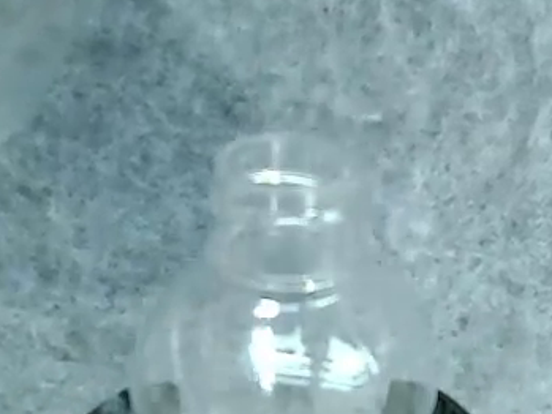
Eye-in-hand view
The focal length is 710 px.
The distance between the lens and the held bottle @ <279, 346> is 13 cm.
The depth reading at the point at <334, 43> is 14 cm.
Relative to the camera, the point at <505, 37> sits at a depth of 14 cm.
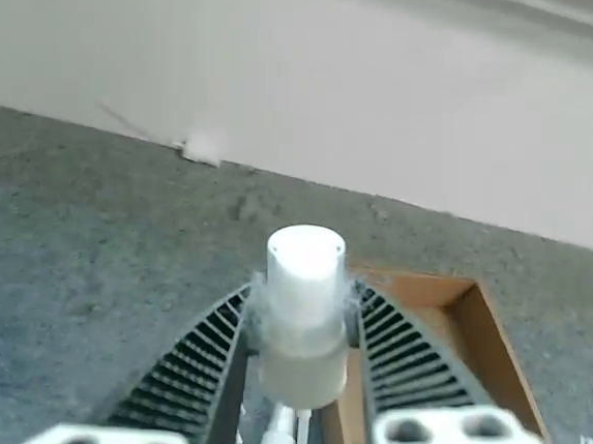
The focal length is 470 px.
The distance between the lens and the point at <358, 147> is 51 cm.
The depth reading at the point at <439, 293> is 43 cm.
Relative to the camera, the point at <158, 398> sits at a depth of 9 cm.
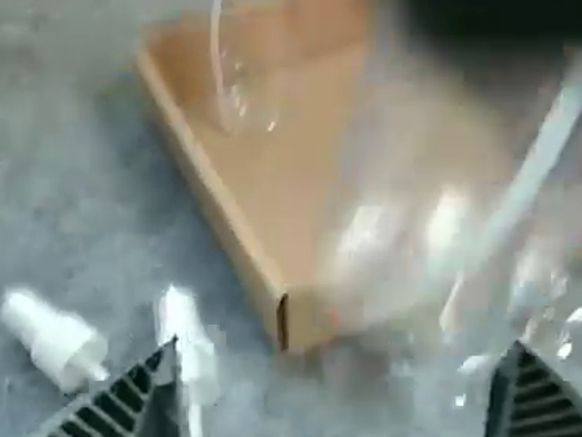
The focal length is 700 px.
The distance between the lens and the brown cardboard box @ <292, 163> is 31 cm.
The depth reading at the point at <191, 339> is 25 cm.
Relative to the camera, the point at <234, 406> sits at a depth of 24 cm.
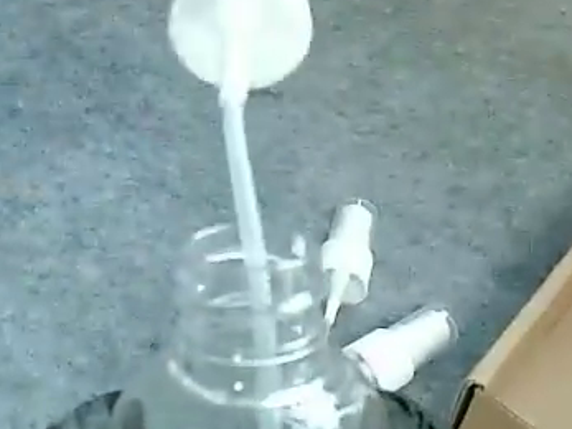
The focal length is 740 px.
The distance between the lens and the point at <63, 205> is 33 cm.
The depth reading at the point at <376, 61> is 41 cm.
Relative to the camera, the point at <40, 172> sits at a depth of 34 cm.
